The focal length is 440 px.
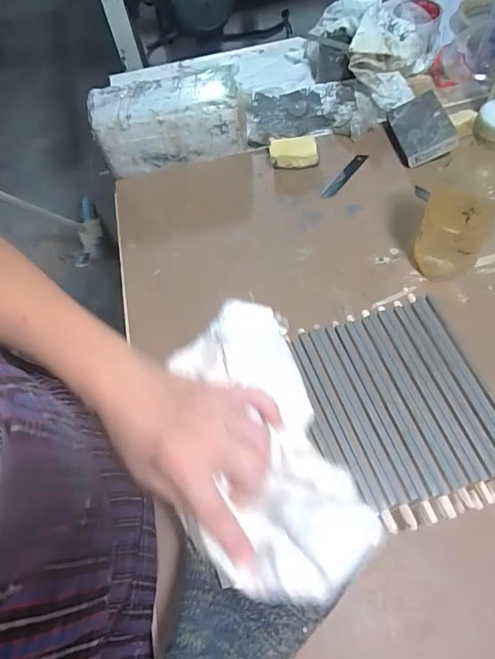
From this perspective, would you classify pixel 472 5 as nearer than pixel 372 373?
No

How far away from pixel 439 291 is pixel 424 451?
0.256 meters

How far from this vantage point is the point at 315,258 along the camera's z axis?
0.562 meters

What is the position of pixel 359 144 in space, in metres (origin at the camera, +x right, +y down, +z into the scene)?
(0.165, -0.273, 0.650)

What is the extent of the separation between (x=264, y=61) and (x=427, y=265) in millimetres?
534

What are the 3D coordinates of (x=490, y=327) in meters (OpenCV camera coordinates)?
(0.278, -0.003, 0.502)

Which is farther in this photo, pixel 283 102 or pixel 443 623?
pixel 283 102

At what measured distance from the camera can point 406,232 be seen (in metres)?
0.564

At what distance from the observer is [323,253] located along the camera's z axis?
0.564 m

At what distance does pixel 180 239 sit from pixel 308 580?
442mm

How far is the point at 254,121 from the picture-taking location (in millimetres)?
735

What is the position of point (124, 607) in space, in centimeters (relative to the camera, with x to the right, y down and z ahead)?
(-9.5, 21.4, 33.9)

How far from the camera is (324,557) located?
28.4 cm

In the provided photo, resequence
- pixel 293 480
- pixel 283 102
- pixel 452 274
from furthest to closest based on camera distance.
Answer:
pixel 283 102 > pixel 452 274 > pixel 293 480

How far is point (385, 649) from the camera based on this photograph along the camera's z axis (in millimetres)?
371

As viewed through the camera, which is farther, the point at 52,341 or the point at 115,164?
the point at 115,164

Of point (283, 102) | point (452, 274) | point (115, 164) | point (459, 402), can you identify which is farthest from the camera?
point (283, 102)

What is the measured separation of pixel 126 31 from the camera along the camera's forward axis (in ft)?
3.686

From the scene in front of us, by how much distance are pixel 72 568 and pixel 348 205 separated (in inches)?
20.85

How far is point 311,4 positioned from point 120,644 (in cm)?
177.5

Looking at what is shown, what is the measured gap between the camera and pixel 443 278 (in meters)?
0.535

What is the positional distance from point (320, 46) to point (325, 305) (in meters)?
0.479

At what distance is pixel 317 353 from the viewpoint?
37.8 cm
